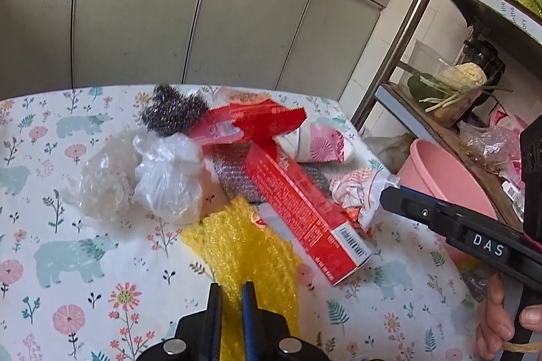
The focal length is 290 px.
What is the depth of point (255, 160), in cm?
25.2
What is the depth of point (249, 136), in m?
0.22
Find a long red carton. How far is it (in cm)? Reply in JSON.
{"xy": [316, 220], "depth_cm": 21.5}
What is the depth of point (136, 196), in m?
0.20
